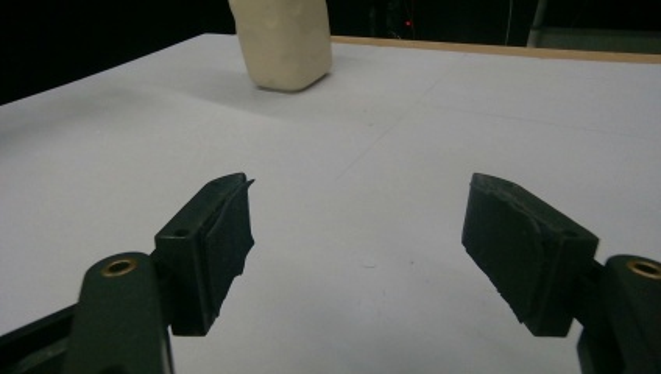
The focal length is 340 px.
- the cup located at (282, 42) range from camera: 13.0 inches
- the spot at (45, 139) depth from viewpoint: 13.9 inches
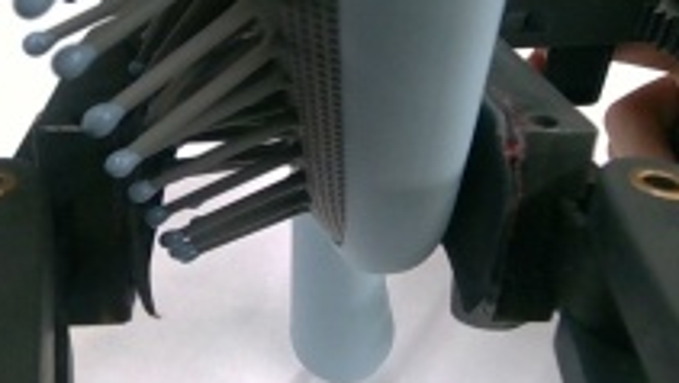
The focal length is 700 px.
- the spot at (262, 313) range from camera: 9.7 inches
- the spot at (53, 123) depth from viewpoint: 3.2 inches
